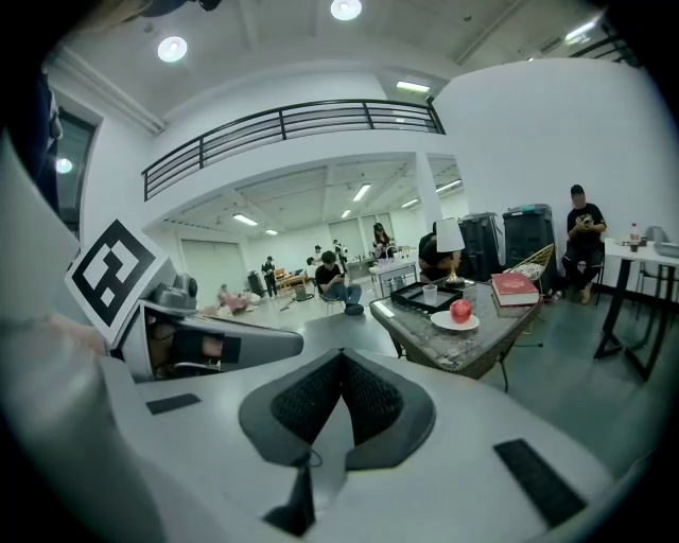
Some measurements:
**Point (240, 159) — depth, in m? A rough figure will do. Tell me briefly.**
The depth of point (240, 159) is 1.9 meters.

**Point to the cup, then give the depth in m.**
(431, 293), 0.7 meters

